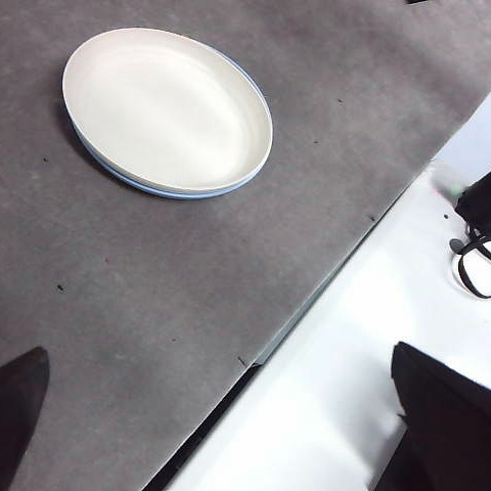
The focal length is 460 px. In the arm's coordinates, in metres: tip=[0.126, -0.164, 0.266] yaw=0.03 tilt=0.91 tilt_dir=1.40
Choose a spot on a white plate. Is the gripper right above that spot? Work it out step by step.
White plate: pixel (159, 102)
Going straight down, the gripper lands at: (140, 458)
Offset right in the picture ≈ -0.009 m (as if seen from straight overhead; perspective puts the point's pixel right of the landing spot)
Offset up in the picture ≈ 0.326 m
Picture right, in the arm's axes = (cos(yaw), sin(yaw)) = (cos(0.03), sin(0.03)) = (1.000, 0.030)
Picture up, in the arm's axes = (-sin(yaw), cos(yaw)) = (-0.030, 1.000)
Move = offset right × picture right + offset up × picture up = -0.009 × (1.000, 0.030) + 0.326 × (-0.030, 1.000) = (-0.019, 0.326) m
New position = tip + move = (0.126, -0.164) + (-0.019, 0.326) = (0.107, 0.162) m
Distance to move = √((-0.019)² + 0.326²) = 0.327 m
Lined up (within 0.02 m)? 0.327 ≥ 0.02, so no
